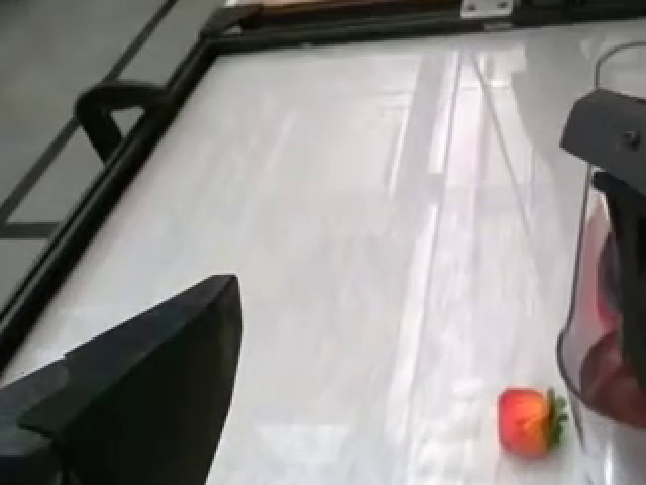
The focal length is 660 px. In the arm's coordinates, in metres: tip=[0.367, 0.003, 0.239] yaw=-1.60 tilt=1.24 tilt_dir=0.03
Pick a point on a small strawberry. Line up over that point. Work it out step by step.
Small strawberry: pixel (531, 419)
Spot straight below the gripper: below the picture
Gap right in the picture ≈ 0.023 m
Gap up in the picture ≈ 0.108 m
Picture right, in the arm's axes = (cos(yaw), sin(yaw)) = (cos(-1.60), sin(-1.60)) = (-0.029, -1.000)
Picture up, in the arm's axes = (-sin(yaw), cos(yaw)) = (1.000, -0.029)
Move = gap right * picture right + gap up * picture up = 0.023 * (-0.029, -1.000) + 0.108 * (1.000, -0.029) = (0.107, -0.026) m
New position = tip + move = (0.367, 0.003) + (0.107, -0.026) = (0.474, -0.023) m
Distance to move = sqrt(0.107^2 + (-0.026)^2) = 0.110 m
Lined up already (within 0.02 m)? 0.110 >= 0.02, so no
